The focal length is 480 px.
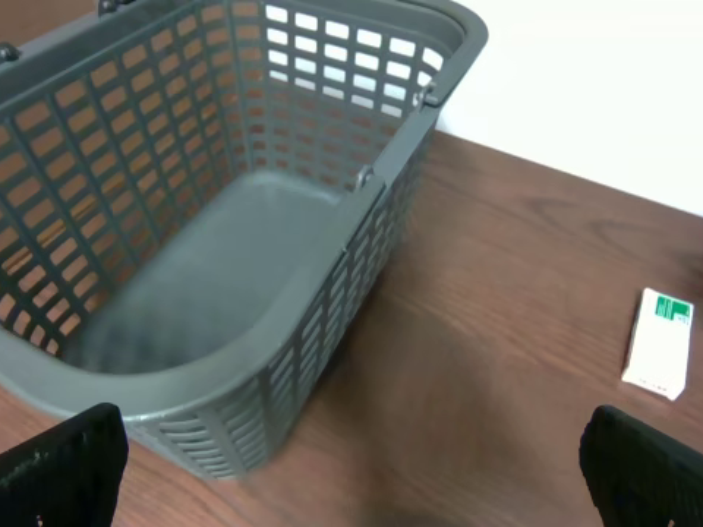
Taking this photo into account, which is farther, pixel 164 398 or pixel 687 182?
pixel 687 182

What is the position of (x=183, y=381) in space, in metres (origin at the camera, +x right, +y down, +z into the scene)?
(-0.063, 0.044, 0.179)

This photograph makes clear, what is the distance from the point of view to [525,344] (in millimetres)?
519

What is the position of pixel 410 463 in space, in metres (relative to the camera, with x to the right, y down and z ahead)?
(0.054, 0.183, 0.434)

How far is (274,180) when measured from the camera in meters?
0.63

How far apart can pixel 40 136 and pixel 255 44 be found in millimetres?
248

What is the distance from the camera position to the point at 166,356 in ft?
1.51

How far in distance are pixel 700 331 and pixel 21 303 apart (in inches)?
27.03

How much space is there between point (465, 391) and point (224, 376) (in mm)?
352

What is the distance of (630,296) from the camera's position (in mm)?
565

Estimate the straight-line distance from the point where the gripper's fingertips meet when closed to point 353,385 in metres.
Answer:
0.40

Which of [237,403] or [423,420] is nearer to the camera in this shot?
[237,403]

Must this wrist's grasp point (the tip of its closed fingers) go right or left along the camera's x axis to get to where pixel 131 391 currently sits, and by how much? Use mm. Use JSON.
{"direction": "left", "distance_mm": 81}

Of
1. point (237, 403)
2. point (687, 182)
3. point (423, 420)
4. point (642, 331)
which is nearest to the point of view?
point (237, 403)

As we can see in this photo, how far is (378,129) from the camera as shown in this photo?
51.8cm

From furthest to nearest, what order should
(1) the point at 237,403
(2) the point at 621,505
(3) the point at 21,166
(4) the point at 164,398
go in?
(3) the point at 21,166, (1) the point at 237,403, (4) the point at 164,398, (2) the point at 621,505

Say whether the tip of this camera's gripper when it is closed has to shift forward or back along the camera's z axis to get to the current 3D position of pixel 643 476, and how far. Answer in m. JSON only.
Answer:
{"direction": "back", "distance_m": 0.018}

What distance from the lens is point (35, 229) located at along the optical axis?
1.251ft

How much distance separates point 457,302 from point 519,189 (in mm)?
232

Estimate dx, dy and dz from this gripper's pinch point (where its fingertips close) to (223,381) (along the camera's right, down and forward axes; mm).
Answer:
(-47, 11, 84)

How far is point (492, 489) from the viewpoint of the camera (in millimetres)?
421

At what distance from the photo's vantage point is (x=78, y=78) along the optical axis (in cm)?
37.4

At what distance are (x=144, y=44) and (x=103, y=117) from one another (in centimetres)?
7.7

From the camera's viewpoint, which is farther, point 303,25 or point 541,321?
point 541,321

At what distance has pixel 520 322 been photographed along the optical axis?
0.54 meters

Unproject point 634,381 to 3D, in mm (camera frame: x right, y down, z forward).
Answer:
(291, 121, 485)

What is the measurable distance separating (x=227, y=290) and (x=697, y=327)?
1.751 feet
